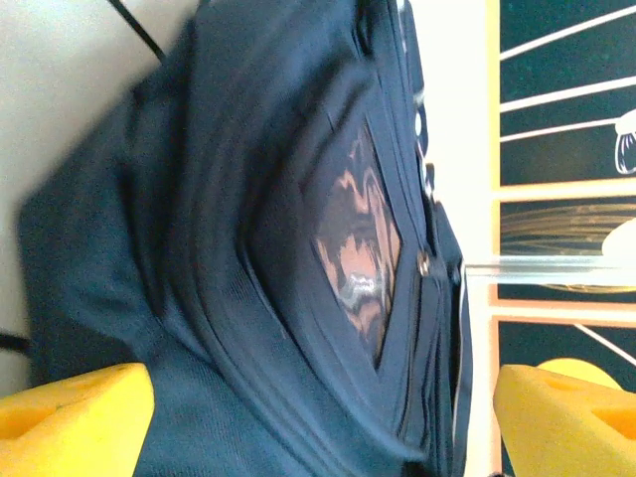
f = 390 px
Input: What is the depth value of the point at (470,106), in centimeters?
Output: 44.3 centimeters.
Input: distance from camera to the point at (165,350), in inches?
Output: 4.1 inches.
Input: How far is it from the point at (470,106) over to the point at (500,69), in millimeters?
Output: 54 millimeters.
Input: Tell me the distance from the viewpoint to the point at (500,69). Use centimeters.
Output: 39.6 centimeters.
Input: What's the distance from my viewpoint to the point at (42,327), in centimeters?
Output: 9.7 centimeters.
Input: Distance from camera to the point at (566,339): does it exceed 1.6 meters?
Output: No.
